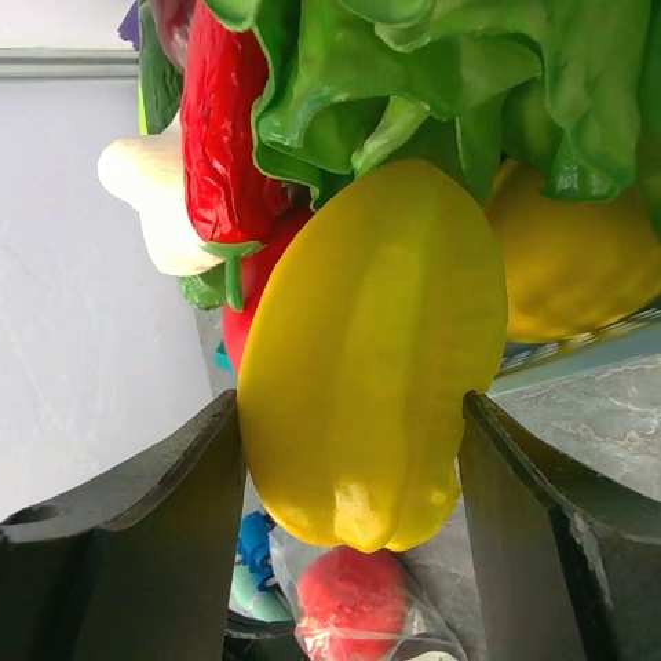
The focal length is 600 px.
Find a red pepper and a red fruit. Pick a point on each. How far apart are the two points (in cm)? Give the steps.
Red pepper: pixel (236, 200), depth ≈ 16.3 cm
Red fruit: pixel (353, 598), depth ≈ 39.3 cm
Difference in the image plane ≈ 21.4 cm
Depth difference = 39.3 − 16.3 = 23.0 cm
Distance = √(difference in the image plane² + depth difference²) = √(21.4² + 23.0²) = 31.4 cm
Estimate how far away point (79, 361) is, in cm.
76.4
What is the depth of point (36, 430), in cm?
74.0
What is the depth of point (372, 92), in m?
0.126
